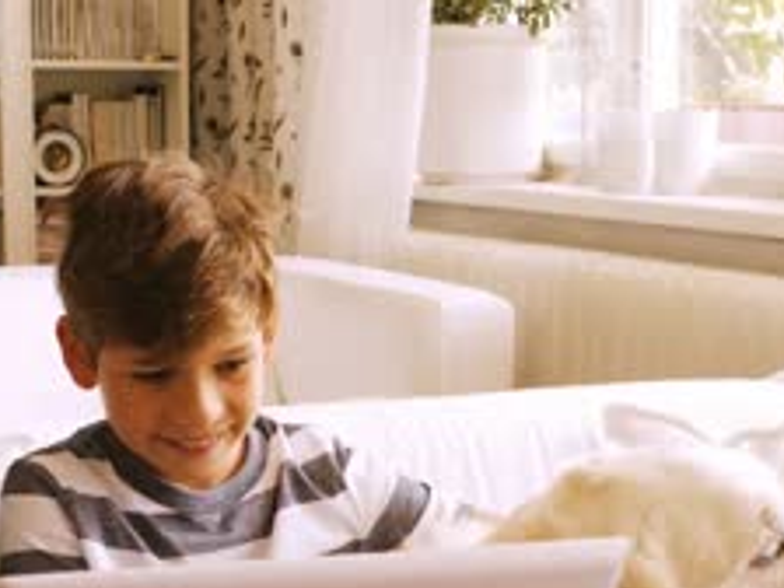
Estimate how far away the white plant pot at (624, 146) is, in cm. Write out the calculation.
Edge pixels: (625, 109), (626, 193)
Physical size ≈ 15.8 cm
Size in pixels = √((626 − 625)² + (193 − 109)²) = 84 px
Focal length ≈ 2060 px
Distance = focal length × physical size / size in pixels = 2060 × 15.8 / 84 = 387.5 cm
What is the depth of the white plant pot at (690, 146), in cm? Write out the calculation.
Edge pixels: (686, 107), (686, 195)
Physical size ≈ 16.4 cm
Size in pixels = 195 − 107 = 88 px
Distance = focal length × physical size / size in pixels = 2060 × 16.4 / 88 = 383.9 cm
